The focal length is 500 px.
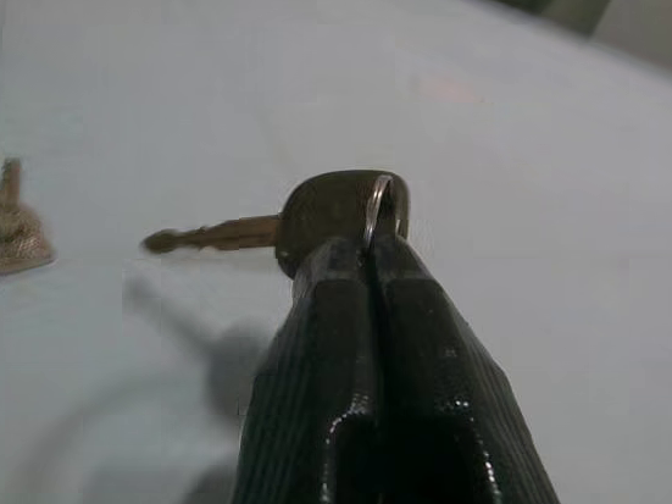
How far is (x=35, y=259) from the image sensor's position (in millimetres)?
129

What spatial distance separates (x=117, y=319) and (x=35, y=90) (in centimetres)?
12.6

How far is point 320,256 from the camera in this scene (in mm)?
93

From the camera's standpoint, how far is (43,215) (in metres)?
0.140

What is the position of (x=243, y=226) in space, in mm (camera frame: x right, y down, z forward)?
(-27, -7, 137)

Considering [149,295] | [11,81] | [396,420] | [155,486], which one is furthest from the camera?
[11,81]

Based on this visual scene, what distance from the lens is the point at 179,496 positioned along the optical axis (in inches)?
3.81

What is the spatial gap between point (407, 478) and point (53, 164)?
15.3 cm

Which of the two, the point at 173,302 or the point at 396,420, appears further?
the point at 173,302

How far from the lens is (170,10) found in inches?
12.16

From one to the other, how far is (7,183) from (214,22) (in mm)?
215

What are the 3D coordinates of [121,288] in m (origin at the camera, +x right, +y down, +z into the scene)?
(-0.058, 0.010, 0.130)

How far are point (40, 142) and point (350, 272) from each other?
0.143 m

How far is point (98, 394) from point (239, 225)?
0.184 feet

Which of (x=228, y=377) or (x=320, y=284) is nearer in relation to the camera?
(x=320, y=284)

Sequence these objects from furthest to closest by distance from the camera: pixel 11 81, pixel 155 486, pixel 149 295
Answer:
pixel 11 81
pixel 149 295
pixel 155 486

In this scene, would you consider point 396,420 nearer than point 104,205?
Yes

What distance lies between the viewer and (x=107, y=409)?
4.17 inches

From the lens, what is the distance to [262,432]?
60 mm

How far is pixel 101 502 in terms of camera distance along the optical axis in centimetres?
9.2

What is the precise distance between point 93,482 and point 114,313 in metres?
0.043

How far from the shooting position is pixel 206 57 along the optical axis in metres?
0.264

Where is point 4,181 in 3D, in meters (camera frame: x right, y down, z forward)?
(-0.103, -0.022, 0.145)
